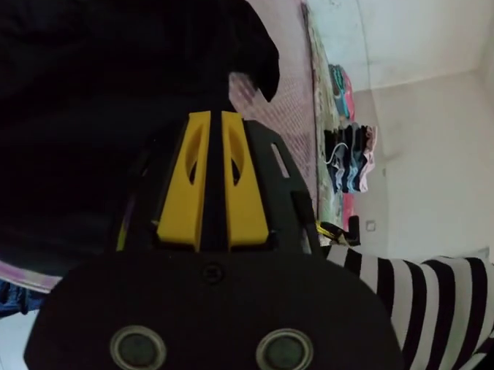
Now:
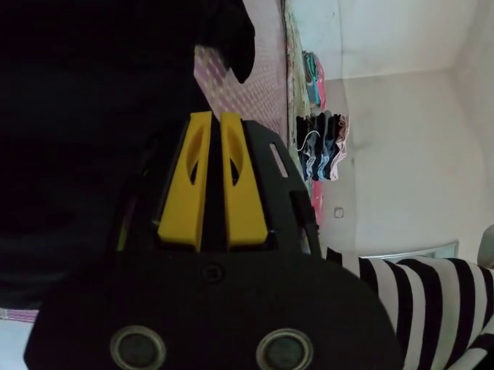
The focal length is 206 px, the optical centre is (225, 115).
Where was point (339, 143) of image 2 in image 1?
[366, 154]
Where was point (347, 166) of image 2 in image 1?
[378, 178]
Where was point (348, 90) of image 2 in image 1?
[376, 100]
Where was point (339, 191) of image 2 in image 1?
[370, 203]
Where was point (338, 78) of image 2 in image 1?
[366, 89]
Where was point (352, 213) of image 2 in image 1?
[383, 225]
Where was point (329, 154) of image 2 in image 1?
[357, 165]
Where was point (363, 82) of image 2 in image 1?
[391, 91]
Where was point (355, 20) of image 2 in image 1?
[378, 30]
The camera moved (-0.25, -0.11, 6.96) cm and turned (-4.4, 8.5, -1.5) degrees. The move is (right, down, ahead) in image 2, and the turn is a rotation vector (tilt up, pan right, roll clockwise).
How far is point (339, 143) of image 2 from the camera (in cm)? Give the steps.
Same point in image 1: (366, 154)
Lens distortion: too large to triangulate
Estimated depth ~ 104.3 cm
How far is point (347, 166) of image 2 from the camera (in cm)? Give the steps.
Same point in image 1: (378, 178)
Lens distortion: too large to triangulate
Estimated depth ~ 227.3 cm
